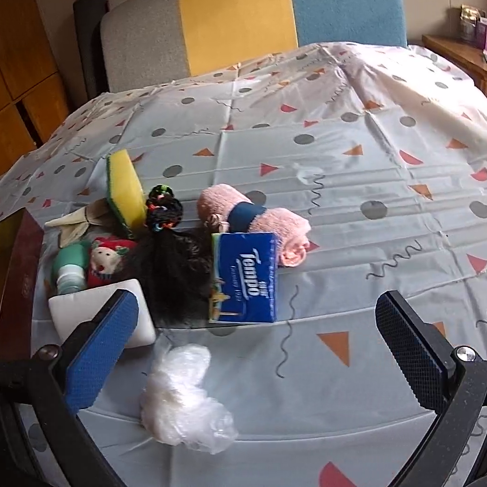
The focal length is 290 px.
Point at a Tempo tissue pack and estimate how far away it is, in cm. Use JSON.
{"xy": [247, 278], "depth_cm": 21.8}
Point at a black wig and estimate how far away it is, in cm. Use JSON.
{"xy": [169, 278], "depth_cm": 23.8}
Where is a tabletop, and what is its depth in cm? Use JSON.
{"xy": [421, 163], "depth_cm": 33.9}
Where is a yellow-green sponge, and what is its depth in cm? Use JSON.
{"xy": [126, 190], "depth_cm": 27.7}
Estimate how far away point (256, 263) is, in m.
0.22
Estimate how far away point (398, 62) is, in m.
0.51
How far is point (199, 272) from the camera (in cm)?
26.3
